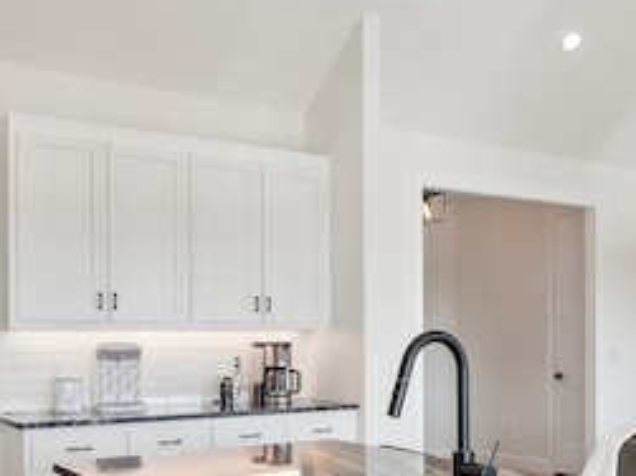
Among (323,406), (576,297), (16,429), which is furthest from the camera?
(576,297)

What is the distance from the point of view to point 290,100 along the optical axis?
5.63m

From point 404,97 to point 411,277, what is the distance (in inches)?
45.0

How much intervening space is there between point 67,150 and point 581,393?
4.70m

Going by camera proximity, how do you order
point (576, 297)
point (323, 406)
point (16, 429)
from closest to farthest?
point (16, 429), point (323, 406), point (576, 297)

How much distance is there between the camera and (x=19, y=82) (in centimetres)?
498

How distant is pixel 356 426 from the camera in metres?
5.10

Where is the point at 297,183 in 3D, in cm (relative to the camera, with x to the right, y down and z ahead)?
(-10, -31, 536)

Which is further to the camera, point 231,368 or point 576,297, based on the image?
point 576,297

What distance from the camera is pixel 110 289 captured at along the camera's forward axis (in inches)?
187

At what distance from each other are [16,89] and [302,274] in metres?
1.81

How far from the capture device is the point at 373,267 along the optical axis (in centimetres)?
519

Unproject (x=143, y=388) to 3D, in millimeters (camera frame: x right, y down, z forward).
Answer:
(-984, 872, 5110)

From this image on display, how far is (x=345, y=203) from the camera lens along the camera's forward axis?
5.34 metres

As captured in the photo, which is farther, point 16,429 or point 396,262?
point 396,262

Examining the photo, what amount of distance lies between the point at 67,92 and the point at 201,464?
9.97 ft

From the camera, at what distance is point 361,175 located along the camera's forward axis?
5.17m

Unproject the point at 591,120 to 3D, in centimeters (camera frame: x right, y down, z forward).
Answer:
(198, -84, 631)

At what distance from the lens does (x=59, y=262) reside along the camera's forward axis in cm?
463

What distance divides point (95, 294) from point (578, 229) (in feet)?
14.5

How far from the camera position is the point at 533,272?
793cm

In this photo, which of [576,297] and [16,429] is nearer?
[16,429]

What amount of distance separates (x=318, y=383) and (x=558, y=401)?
2920mm
